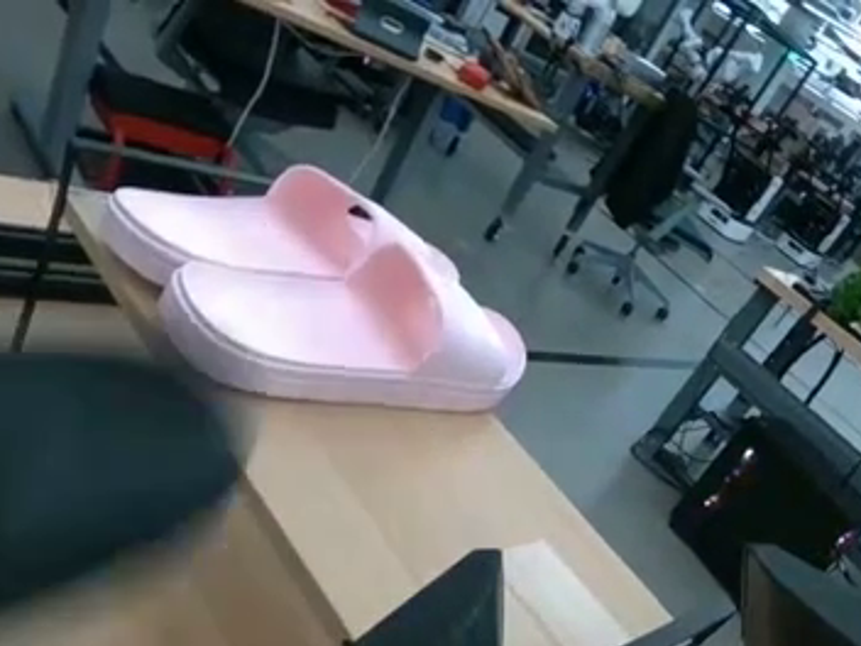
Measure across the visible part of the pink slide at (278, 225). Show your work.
True size ≈ 17.9 cm
Edges: (103, 228), (402, 223)
Size in pixels = √((402 − 103)² + (228 − 223)²) = 299 px
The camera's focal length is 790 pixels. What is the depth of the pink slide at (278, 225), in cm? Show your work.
Depth = focal length × true size / size in pixels = 790 × 17.9 / 299 = 47.3 cm
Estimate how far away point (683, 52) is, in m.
4.41
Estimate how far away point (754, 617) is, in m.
0.10
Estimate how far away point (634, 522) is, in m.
2.63
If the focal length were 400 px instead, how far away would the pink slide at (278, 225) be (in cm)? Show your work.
Depth = focal length × true size / size in pixels = 400 × 17.9 / 299 = 23.9 cm
